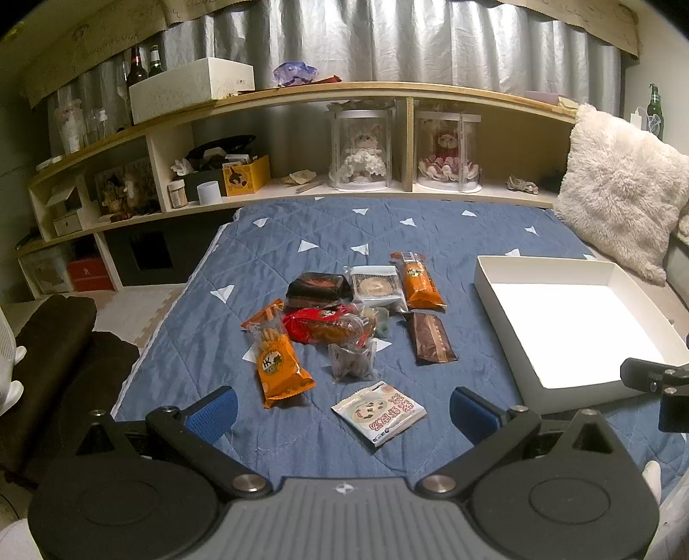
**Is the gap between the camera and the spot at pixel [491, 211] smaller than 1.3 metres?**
yes

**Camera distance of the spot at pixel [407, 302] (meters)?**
0.454 metres

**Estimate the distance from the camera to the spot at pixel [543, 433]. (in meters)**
0.078 metres

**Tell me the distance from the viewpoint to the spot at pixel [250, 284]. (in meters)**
0.488 metres

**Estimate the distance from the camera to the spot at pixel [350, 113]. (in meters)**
0.677 metres

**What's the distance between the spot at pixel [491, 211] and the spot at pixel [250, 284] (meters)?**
0.584 metres

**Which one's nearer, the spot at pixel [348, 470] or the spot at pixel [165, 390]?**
the spot at pixel [348, 470]

